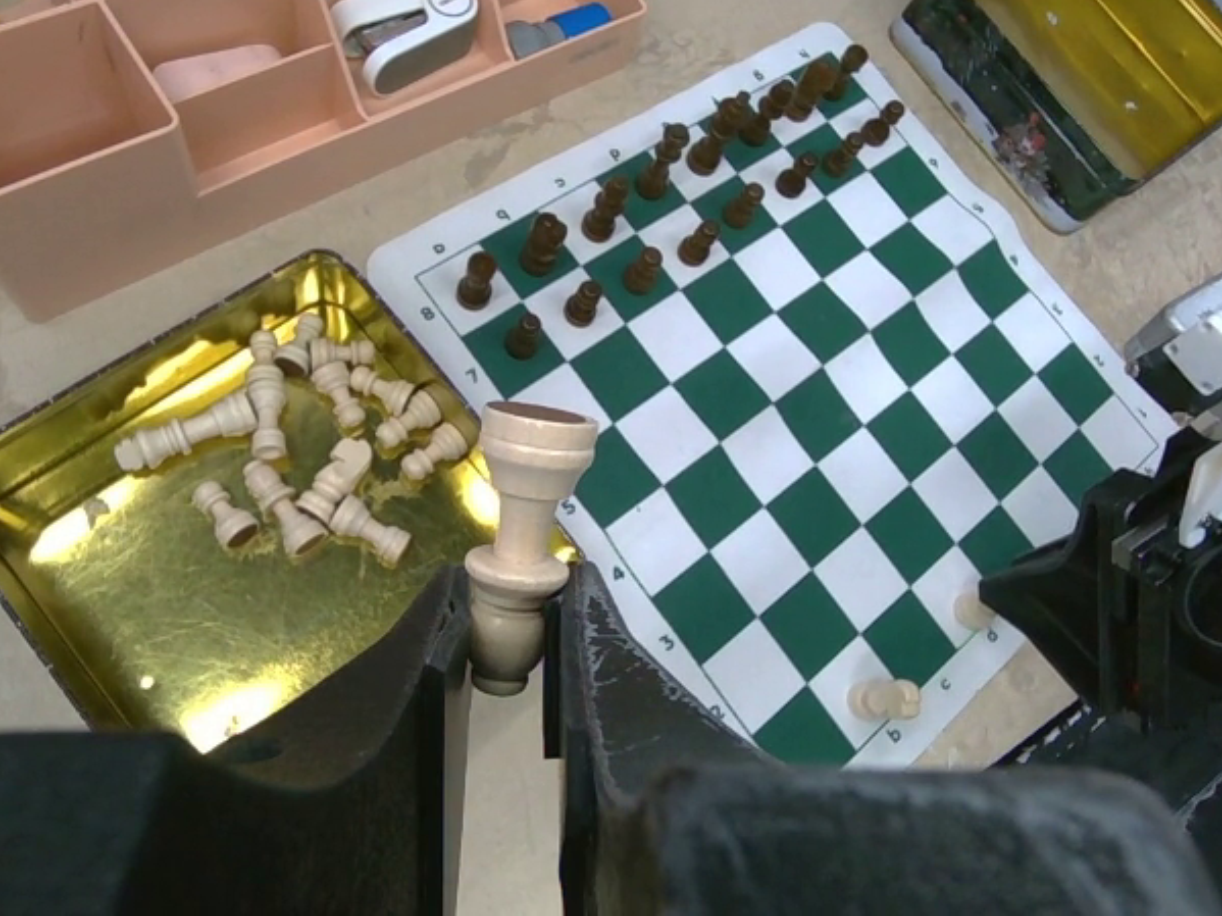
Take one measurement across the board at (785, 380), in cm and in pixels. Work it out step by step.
Physical span ≈ 33.3 cm
Edge pixels: (593, 139), (1007, 659)
Apparent span = √((1007 − 593)² + (659 − 139)²) = 665 px
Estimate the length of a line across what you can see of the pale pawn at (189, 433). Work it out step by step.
Physical span ≈ 5.4 cm
Edge pixels: (119, 463), (251, 408)
Apparent span = √((251 − 119)² + (463 − 408)²) = 143 px
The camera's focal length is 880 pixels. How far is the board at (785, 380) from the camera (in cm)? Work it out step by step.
Distance from the camera = focal length × physical span ÷ apparent span = 880 × 33.3 ÷ 665 = 44.1 cm
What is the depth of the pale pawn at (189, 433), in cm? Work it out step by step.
Distance from the camera = focal length × physical span ÷ apparent span = 880 × 5.4 ÷ 143 = 33.2 cm
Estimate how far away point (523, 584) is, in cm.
12.3
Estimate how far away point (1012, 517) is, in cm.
44.8
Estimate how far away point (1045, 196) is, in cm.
51.0
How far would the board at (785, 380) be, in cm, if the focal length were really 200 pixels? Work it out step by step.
Distance from the camera = focal length × physical span ÷ apparent span = 200 × 33.3 ÷ 665 = 10.0 cm
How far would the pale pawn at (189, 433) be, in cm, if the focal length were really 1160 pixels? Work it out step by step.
Distance from the camera = focal length × physical span ÷ apparent span = 1160 × 5.4 ÷ 143 = 43.8 cm
